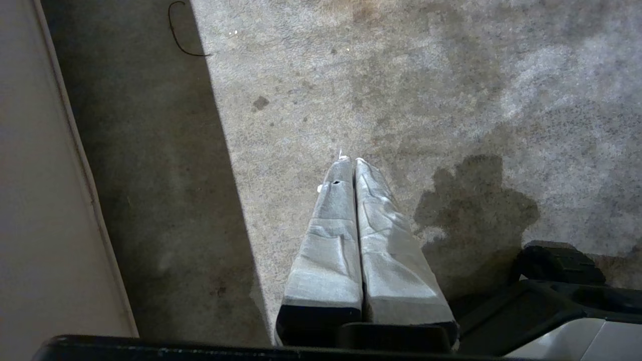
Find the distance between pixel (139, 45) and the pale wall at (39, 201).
About 31.1 cm, straight-line.
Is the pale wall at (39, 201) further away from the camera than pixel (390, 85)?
no
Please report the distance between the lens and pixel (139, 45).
It's about 51.5 cm away.
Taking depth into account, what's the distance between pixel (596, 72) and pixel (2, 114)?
75.1 cm or so.
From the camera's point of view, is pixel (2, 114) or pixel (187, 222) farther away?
It's pixel (187, 222).
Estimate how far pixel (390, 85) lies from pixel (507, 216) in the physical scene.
I get 28.8 cm.
